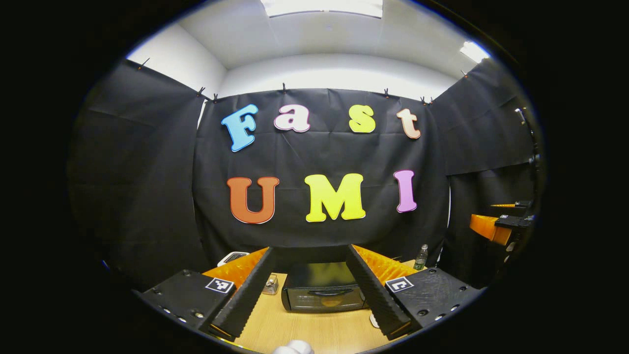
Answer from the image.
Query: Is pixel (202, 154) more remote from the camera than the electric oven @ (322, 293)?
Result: Yes
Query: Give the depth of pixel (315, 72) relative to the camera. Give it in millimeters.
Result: 1075 millimeters, roughly.
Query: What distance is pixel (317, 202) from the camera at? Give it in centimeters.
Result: About 79.3 centimeters from the camera.
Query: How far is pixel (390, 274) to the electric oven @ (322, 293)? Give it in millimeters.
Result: About 397 millimeters apart.
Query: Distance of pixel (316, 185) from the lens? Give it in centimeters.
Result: The depth is 80.9 centimeters.
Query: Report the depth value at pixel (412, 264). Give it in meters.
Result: I'd say 0.627 meters.
